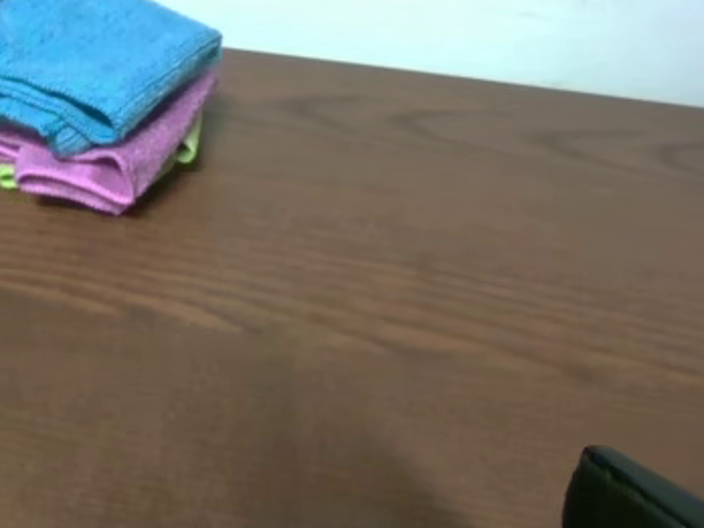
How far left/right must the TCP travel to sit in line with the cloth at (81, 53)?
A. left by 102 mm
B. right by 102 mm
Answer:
A
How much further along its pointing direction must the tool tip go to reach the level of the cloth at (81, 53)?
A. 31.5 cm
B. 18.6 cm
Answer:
A
